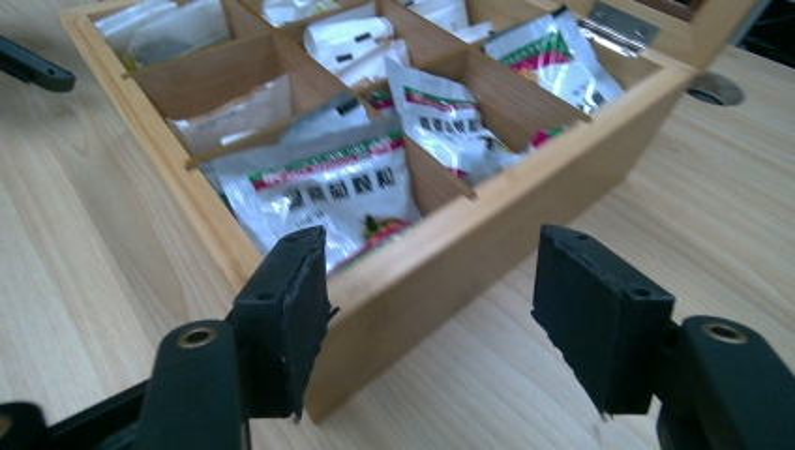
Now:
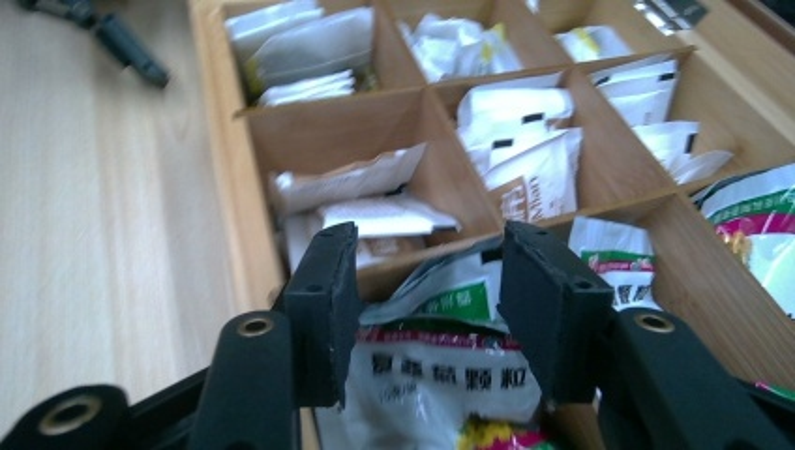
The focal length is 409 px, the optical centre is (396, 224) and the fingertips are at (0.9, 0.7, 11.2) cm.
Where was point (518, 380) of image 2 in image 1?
[389, 179]
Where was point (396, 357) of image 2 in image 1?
[302, 189]
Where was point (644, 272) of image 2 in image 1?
[468, 109]
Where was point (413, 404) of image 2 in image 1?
[323, 224]
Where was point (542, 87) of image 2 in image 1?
[365, 17]
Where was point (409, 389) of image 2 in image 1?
[318, 215]
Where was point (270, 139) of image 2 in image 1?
[160, 96]
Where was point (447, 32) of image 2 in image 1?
[285, 3]
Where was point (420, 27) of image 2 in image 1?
[264, 4]
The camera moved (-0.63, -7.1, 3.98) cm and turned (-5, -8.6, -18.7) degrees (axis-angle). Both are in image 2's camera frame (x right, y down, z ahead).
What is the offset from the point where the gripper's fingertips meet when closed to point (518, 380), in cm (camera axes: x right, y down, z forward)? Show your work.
In image 1: (389, 179)
Lens distortion: small
With the camera's turn undone = (389, 179) rotated by (5, 8.6, 18.7) degrees = (471, 153)
Disparity in y = 153 - 380 = -227 px
Pixels from centre = 153 - 224 = -71 px
Depth = (focal length * move down - pixels from centre * move ahead) / disparity = (409 * (-7.1) - (-71) * 3.98) / (-227) = (-2903.9 - (-282.58)) / (-227) = -2621.32 / (-227) = 11.5 cm
Right of the camera = (x - centre x) * depth / focal length = (518 - 396) * 11.5 / 409 = 3.4 cm
Down from the camera = (y - centre y) * depth / focal length = (380 - 224) * 11.5 / 409 = 4.4 cm
From the fingertips = (right, down, depth) - fingertips = (3.4, 4.4, 11.5) - (0.9, 0.7, 11.2) = (2.5, 3.7, 0.3) cm
If I closed now, would that point be between the fingertips? no
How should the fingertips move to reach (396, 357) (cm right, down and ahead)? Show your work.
In image 1: (302, 189)
Lens distortion: small
With the camera's turn undone = (302, 189) rotated by (5, 8.6, 18.7) degrees = (385, 136)
Disparity in y = 136 - 357 = -221 px
Pixels from centre = 136 - 224 = -88 px
Depth = (focal length * move down - pixels from centre * move ahead) / disparity = (409 * (-7.1) - (-88) * 3.98) / (-221) = (-2903.9 - (-350.24)) / (-221) = -2553.66 / (-221) = 11.6 cm
Right of the camera = (x - centre x) * depth / focal length = (396 - 396) * 11.6 / 409 = 0.0 cm
Down from the camera = (y - centre y) * depth / focal length = (357 - 224) * 11.6 / 409 = 3.8 cm
From the fingertips = (right, down, depth) - fingertips = (0.0, 3.8, 11.6) - (0.9, 0.7, 11.2) = (-0.9, 3.1, 0.4) cm
If I closed now, would that point be between the fingertips? no
